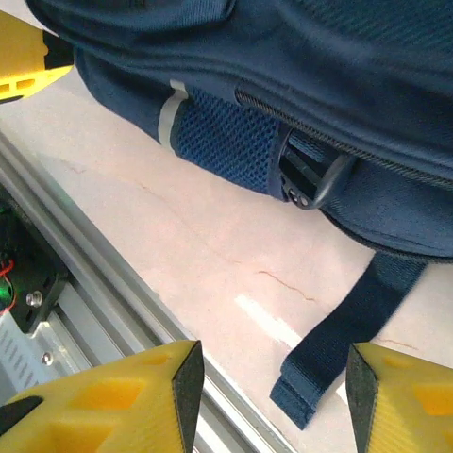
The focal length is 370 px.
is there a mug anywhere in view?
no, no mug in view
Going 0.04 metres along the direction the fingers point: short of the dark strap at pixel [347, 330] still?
Yes
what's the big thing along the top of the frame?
a navy blue bag
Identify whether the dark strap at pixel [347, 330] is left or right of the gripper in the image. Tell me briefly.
Right!
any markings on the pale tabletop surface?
Yes, it has thin brownish vein-like lines running across it.
